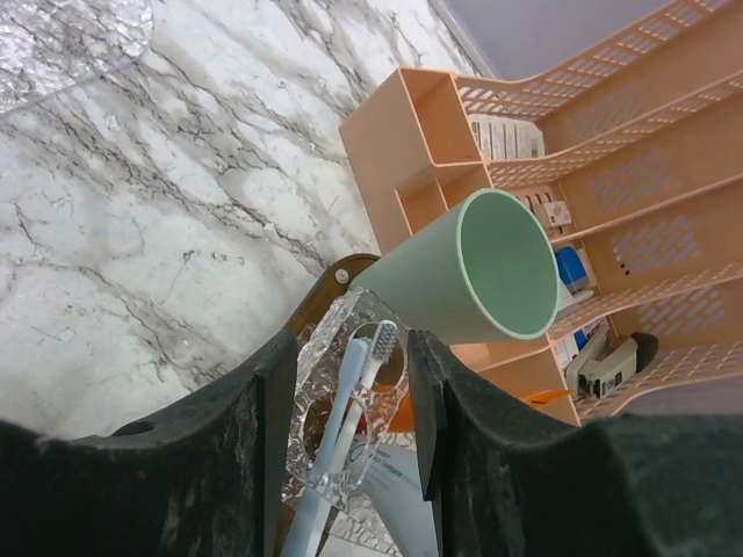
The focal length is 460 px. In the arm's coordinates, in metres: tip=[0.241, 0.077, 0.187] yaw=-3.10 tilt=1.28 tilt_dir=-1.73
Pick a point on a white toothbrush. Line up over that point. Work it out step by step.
White toothbrush: at (356, 351)
Where the gripper would land: (198, 387)
Error right in the picture ≈ 0.038 m
Error up in the picture ≈ 0.007 m
Picture right, in the arm's axes = (cos(yaw), sin(yaw)) = (cos(-3.10), sin(-3.10)) = (-0.999, -0.042)
Picture up, in the arm's axes = (-sin(yaw), cos(yaw)) = (0.042, -0.999)
Move = error right × picture right + error up × picture up = 0.038 × (-0.999, -0.042) + 0.007 × (0.042, -0.999) = (-0.038, -0.009) m
Target = tip + move = (0.241, 0.077) + (-0.038, -0.009) = (0.203, 0.068) m
Distance to move = √((-0.038)² + (-0.009)²) = 0.039 m
Lined up to begin with (within 0.02 m)? 0.039 ≥ 0.02, so no
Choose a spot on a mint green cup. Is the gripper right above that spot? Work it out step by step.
Mint green cup: at (496, 266)
Where the gripper would land: (198, 387)
Error right in the picture ≈ 0.150 m
Error up in the picture ≈ 0.076 m
Picture right, in the arm's axes = (cos(yaw), sin(yaw)) = (cos(-3.10), sin(-3.10)) = (-0.999, -0.042)
Picture up, in the arm's axes = (-sin(yaw), cos(yaw)) = (0.042, -0.999)
Move = error right × picture right + error up × picture up = 0.150 × (-0.999, -0.042) + 0.076 × (0.042, -0.999) = (-0.147, -0.082) m
Target = tip + move = (0.241, 0.077) + (-0.147, -0.082) = (0.094, -0.005) m
Distance to move = √((-0.147)² + (-0.082)²) = 0.168 m
Lined up (within 0.02 m)? 0.168 ≥ 0.02, so no
